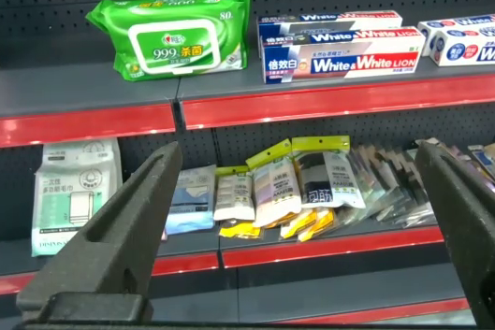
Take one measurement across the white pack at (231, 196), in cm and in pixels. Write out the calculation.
Physical size ≈ 8.6 cm
Edge pixels: (216, 196), (251, 196)
Size in the image = 251 - 216 = 35 px
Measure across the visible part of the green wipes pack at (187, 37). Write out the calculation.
Physical size ≈ 18.0 cm
Edge pixels: (111, 40), (244, 36)
Size in the image = √((244 - 111)² + (40 - 36)²) = 133 px
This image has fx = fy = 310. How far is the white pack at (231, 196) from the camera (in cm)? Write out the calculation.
Depth = focal length × physical size / size in the image = 310 × 8.6 / 35 = 76.2 cm
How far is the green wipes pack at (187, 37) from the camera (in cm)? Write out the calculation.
Depth = focal length × physical size / size in the image = 310 × 18.0 / 133 = 42.0 cm
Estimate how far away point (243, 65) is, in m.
0.482
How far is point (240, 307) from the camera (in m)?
0.966
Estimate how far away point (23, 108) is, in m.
0.423
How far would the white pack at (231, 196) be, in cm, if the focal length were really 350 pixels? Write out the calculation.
Depth = focal length × physical size / size in the image = 350 × 8.6 / 35 = 86.0 cm
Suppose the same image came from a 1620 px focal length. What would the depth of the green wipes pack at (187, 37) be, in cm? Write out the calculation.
Depth = focal length × physical size / size in the image = 1620 × 18.0 / 133 = 219.2 cm
